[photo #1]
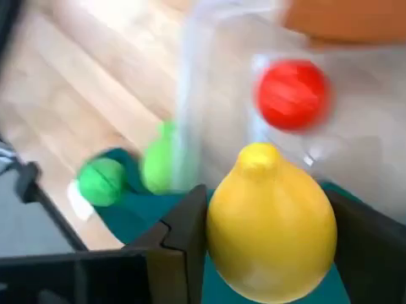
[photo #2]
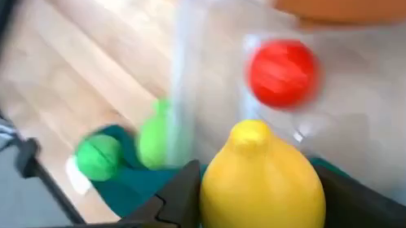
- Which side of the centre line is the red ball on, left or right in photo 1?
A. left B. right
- B
